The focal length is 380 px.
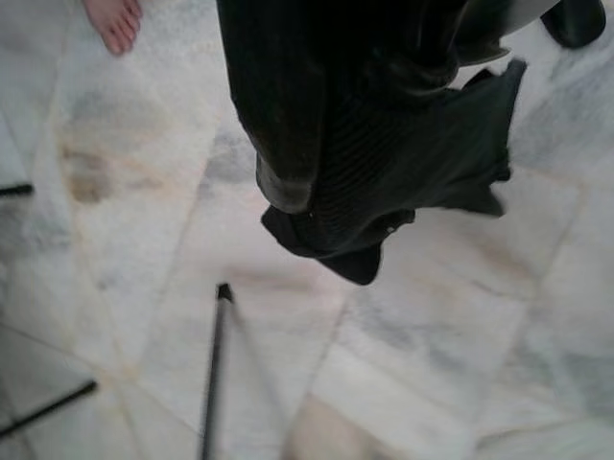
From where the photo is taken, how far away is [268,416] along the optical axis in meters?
0.701

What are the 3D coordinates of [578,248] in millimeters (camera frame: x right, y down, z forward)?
(416, 25, 588)

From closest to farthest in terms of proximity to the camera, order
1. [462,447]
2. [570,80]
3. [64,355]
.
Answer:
1. [570,80]
2. [462,447]
3. [64,355]

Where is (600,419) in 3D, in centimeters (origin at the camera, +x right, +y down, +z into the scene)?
(47.3, 30.2, 61.9)

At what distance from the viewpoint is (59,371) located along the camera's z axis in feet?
2.609

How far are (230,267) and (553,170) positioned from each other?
53.4 centimetres

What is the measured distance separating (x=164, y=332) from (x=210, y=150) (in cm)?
34.5

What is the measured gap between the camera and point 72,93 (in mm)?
677

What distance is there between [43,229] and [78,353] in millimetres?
256

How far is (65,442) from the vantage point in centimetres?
81.3

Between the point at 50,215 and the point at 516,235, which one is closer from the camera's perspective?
the point at 516,235

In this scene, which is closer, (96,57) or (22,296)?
(96,57)

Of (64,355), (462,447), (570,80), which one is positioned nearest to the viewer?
(570,80)

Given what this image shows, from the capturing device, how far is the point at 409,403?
2.164 ft

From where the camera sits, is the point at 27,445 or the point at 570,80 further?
the point at 27,445

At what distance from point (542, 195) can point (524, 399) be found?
33.5 cm

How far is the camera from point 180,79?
2.109 ft

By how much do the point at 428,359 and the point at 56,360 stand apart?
2.421 feet

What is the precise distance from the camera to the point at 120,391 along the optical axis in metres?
0.765

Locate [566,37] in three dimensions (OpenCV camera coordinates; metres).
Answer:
(0.370, -0.277, 0.549)

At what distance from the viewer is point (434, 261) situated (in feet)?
2.041

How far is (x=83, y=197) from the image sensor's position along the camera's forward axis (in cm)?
70.7

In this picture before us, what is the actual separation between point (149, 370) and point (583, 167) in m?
0.818
